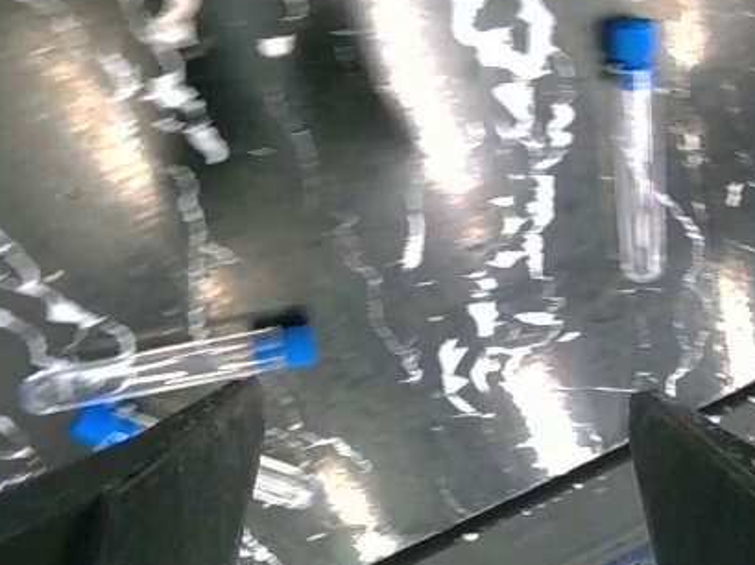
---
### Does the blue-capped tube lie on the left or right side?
right

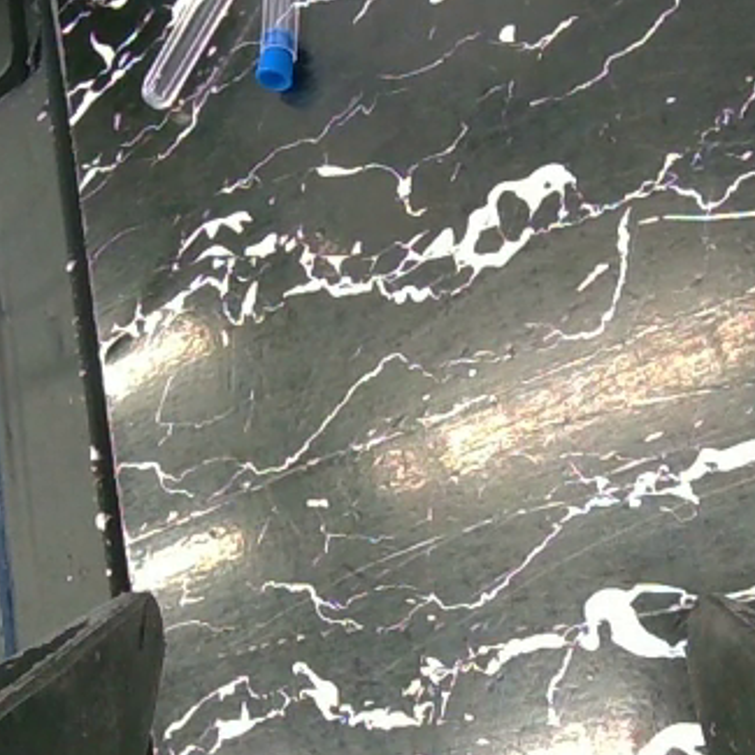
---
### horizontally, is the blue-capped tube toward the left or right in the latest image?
left

